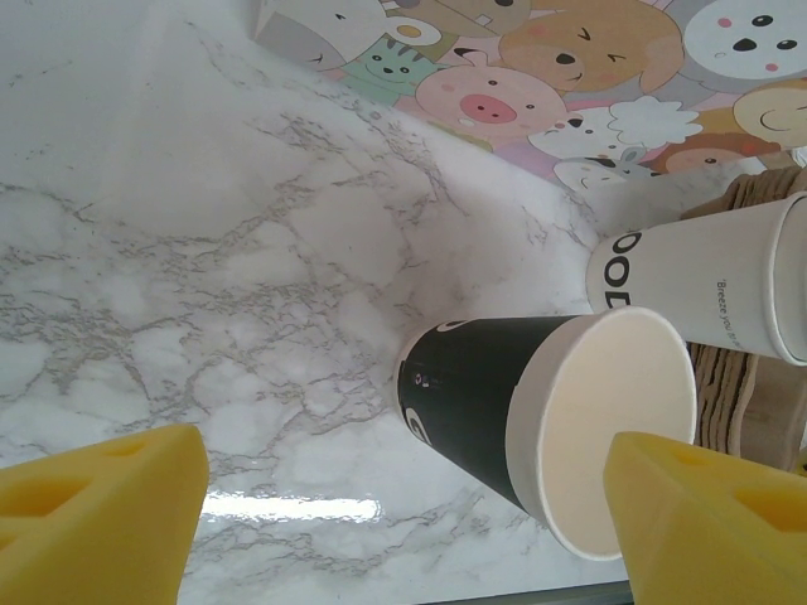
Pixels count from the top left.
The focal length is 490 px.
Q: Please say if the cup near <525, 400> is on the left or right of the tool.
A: Right
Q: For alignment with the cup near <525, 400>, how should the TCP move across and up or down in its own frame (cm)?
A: Right 3.7 centimeters / down 3.0 centimeters
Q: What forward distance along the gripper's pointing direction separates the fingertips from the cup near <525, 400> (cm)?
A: ~5.2 centimeters
